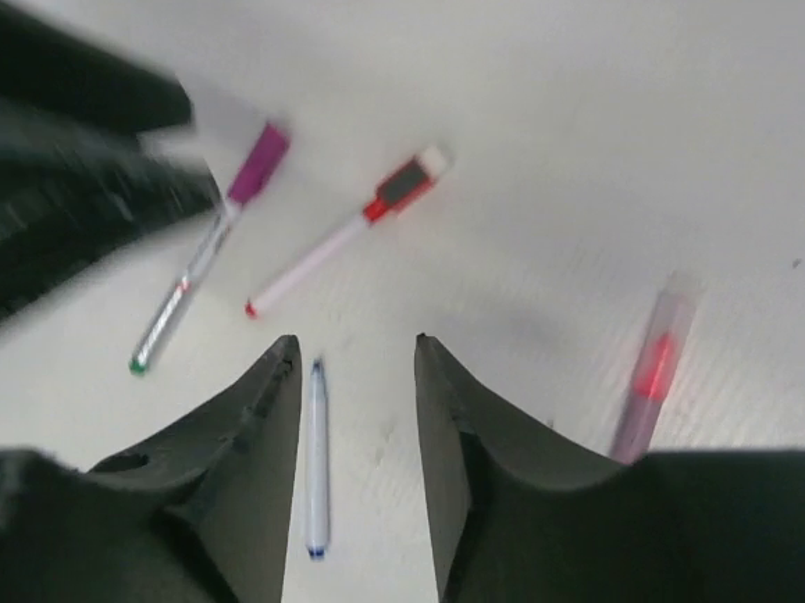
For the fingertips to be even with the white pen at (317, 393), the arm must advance 5 cm.
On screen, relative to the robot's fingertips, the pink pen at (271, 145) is higher.
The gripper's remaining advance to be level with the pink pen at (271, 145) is 14 cm.
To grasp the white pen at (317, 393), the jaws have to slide left.
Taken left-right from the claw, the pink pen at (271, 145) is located 4 cm to the left.
